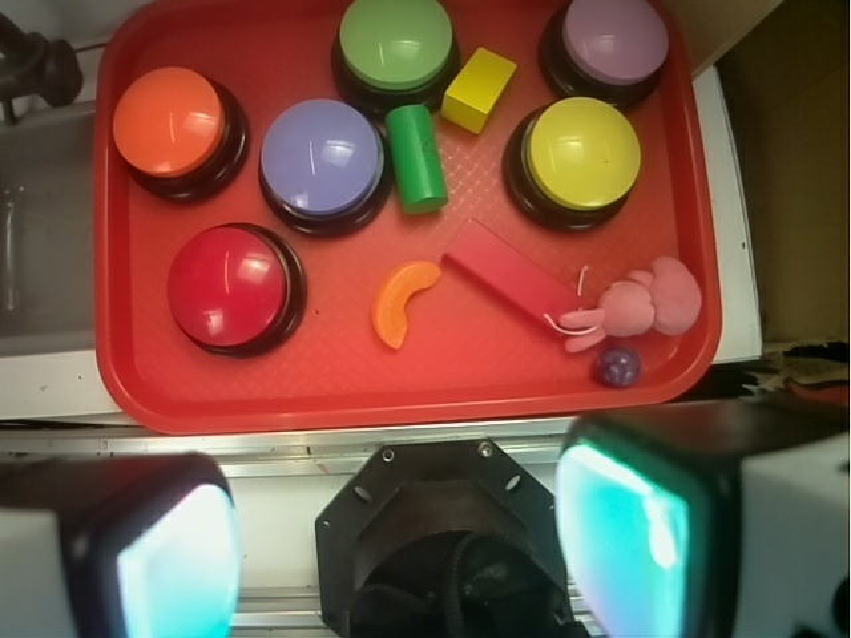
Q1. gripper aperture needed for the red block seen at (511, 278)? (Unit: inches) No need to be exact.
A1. The real-world width of the red block seen at (511, 278) is close to 1 inch.

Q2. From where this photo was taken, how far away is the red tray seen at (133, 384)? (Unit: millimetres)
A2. In this image, the depth of the red tray seen at (133, 384) is roughly 275 millimetres.

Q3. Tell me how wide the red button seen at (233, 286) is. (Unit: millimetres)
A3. The red button seen at (233, 286) has a width of 80 millimetres.

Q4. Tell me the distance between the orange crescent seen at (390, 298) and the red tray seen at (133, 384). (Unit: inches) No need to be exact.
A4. Between the orange crescent seen at (390, 298) and the red tray seen at (133, 384), the distance is 7 inches.

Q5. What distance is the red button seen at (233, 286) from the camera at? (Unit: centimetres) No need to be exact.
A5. In this image, the depth of the red button seen at (233, 286) is roughly 25 centimetres.

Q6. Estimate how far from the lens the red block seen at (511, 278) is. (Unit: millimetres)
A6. Looking through the camera, the red block seen at (511, 278) is about 279 millimetres away.

